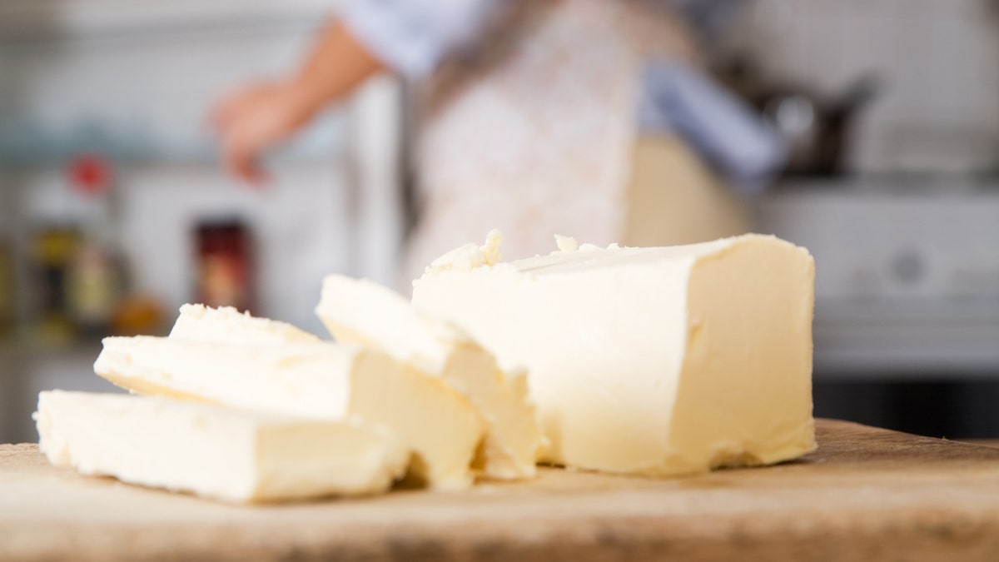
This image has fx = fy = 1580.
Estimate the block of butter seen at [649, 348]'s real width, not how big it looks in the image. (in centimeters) 5.7
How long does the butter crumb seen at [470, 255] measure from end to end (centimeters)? 2.1
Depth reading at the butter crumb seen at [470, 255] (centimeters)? 42.1
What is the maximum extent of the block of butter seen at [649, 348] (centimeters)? 10.2
